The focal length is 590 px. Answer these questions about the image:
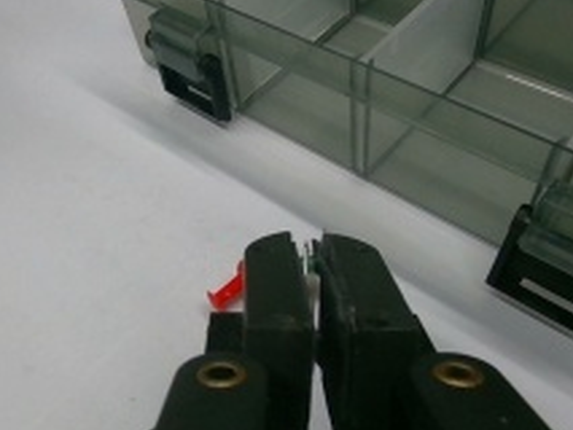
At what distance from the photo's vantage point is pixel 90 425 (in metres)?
0.131

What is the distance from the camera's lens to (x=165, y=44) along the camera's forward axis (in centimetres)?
17.1

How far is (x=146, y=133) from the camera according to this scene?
191mm

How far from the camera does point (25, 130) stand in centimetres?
19.6

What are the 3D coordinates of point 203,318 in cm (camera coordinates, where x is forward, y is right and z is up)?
(14.6, -2.1, -2.6)

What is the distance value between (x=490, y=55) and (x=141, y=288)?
131 mm

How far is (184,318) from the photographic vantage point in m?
0.147

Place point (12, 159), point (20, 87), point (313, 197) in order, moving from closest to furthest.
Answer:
point (313, 197), point (12, 159), point (20, 87)

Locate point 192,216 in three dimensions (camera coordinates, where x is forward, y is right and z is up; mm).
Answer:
(167, -27, -1)

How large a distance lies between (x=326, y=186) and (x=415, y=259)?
0.112 ft

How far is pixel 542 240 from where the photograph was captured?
0.123 meters

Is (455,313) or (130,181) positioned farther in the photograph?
(130,181)

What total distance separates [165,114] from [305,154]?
0.168ft

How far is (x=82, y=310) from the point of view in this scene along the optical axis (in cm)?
15.0

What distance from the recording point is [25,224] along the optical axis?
170 mm

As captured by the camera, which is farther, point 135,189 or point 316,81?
point 135,189

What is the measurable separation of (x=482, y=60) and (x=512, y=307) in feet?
0.294

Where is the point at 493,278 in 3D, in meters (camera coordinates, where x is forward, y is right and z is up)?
(0.136, 0.047, -0.015)

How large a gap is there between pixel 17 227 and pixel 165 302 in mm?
56

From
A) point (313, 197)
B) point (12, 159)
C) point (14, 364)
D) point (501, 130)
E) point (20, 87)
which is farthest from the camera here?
point (20, 87)

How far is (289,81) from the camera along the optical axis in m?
0.159

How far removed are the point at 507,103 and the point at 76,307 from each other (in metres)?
0.139
